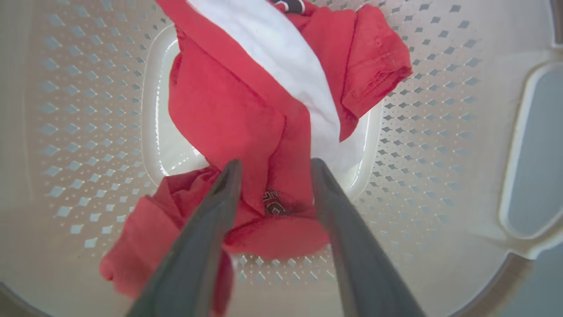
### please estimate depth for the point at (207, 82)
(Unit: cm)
15.4 cm

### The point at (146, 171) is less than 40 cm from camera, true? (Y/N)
Y

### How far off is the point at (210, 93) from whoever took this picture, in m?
0.155 m

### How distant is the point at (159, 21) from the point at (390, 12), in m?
0.188 m

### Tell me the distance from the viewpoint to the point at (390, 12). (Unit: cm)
16.6 cm

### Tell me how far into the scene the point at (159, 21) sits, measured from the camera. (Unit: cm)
17.5 cm

